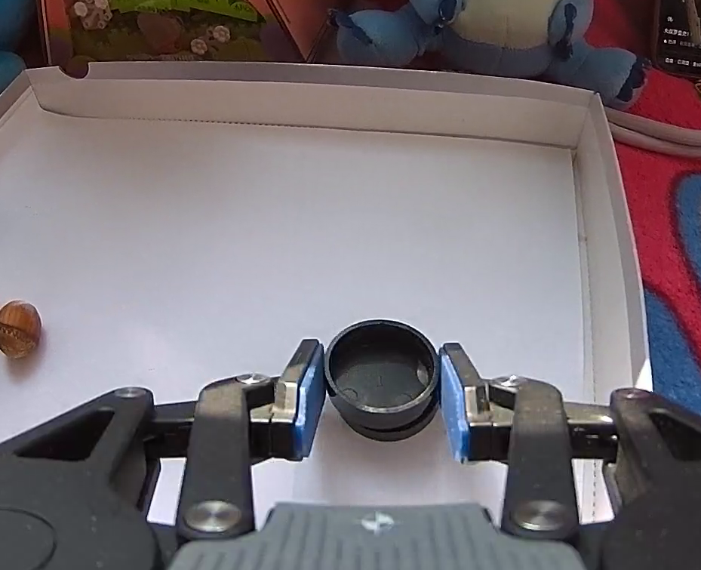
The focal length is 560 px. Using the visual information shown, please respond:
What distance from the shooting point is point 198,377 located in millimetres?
187

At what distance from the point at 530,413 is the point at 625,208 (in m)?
0.116

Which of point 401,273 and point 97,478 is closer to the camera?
point 97,478

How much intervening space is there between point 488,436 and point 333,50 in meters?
0.231

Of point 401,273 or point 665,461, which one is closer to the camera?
point 665,461

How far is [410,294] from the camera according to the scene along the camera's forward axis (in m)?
0.200

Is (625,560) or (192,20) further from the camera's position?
(192,20)

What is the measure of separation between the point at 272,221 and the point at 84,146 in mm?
122

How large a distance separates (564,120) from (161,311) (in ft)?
0.602

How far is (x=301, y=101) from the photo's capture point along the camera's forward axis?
24.5 cm

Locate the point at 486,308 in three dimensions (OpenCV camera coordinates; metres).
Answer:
(0.047, 0.009, 0.194)

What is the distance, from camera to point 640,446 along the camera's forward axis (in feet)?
0.232

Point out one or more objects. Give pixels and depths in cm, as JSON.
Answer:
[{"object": "stiff black cap", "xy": [382, 377], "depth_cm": 15.7}, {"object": "white box", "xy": [310, 221], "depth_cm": 22.3}]

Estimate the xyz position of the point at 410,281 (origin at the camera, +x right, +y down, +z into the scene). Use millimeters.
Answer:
(22, -1, 203)

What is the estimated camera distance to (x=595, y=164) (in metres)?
0.204

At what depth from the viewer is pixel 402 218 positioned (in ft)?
0.721

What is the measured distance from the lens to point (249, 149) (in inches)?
9.84

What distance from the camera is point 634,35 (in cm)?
27.8
